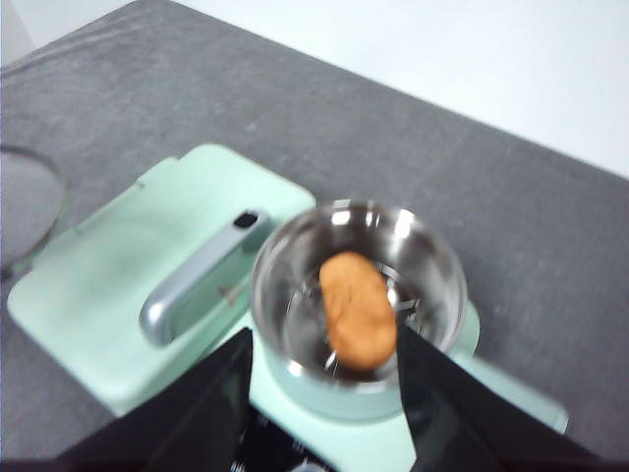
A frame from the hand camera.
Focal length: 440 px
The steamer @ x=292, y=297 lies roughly 243 millimeters from the fingertips.
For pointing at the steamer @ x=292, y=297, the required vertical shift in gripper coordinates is down.
